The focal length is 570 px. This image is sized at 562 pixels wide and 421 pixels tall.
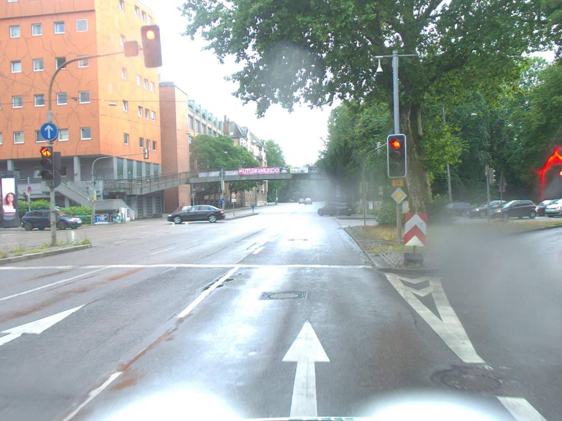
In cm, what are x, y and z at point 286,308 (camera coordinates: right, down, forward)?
(8, 136, 825)

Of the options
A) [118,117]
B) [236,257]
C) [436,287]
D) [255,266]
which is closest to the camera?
[436,287]

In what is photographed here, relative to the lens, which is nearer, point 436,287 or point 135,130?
point 436,287

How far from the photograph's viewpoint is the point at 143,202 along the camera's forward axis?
76443mm

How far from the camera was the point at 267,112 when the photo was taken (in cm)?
2706

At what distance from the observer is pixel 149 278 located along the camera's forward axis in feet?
38.3

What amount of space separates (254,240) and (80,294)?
44.6ft

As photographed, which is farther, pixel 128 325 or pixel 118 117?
pixel 118 117

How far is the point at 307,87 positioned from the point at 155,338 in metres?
23.5

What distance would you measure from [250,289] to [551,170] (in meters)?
61.4

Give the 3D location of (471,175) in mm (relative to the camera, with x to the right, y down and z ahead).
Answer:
(22351, -3884, 65761)

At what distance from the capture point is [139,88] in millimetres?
75901

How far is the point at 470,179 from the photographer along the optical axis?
6571 cm

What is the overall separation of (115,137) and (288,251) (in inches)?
2197

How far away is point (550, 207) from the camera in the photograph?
45.5 metres

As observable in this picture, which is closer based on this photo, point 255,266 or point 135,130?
point 255,266

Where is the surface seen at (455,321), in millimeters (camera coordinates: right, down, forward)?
(2356, 1425, 7565)

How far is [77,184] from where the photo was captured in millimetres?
65947

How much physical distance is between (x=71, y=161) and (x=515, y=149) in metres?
54.1

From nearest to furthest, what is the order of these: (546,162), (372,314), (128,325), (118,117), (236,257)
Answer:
(128,325) → (372,314) → (236,257) → (546,162) → (118,117)

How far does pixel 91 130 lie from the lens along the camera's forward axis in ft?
216

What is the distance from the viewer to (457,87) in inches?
1212

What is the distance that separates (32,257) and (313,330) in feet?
40.9
